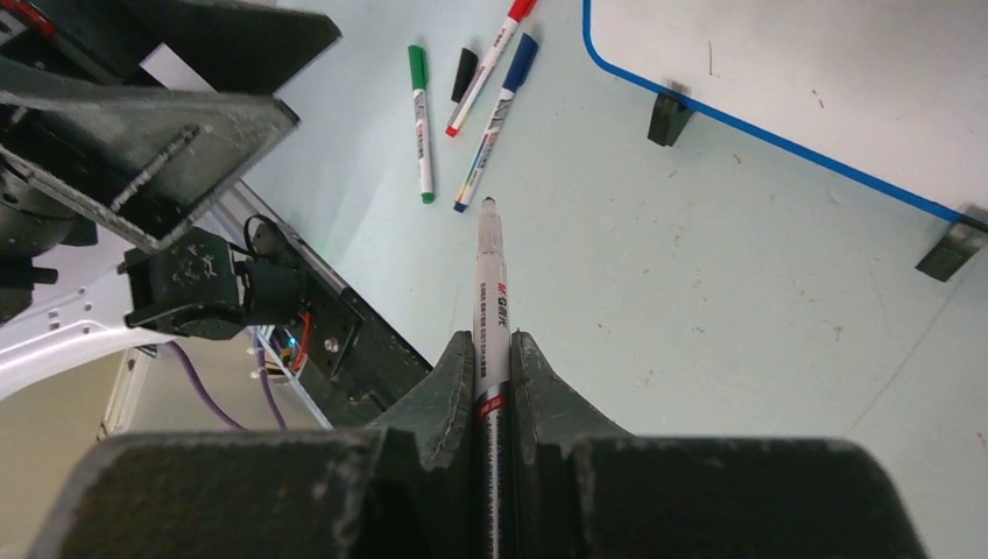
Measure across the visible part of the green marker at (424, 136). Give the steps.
Real span ≈ 14.0 cm
Edge pixels: (416, 45), (430, 203)
Span in pixels = sqrt((430 - 416)^2 + (203 - 45)^2) = 159 px
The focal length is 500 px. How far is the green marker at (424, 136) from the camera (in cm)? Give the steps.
Distance from the camera = focal length * real span / span in pixels = 500 * 14.0 / 159 = 44.0 cm
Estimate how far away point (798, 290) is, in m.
0.271
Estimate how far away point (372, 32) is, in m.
0.479
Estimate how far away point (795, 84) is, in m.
0.235
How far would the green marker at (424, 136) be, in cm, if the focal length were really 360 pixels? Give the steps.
Distance from the camera = focal length * real span / span in pixels = 360 * 14.0 / 159 = 31.7 cm
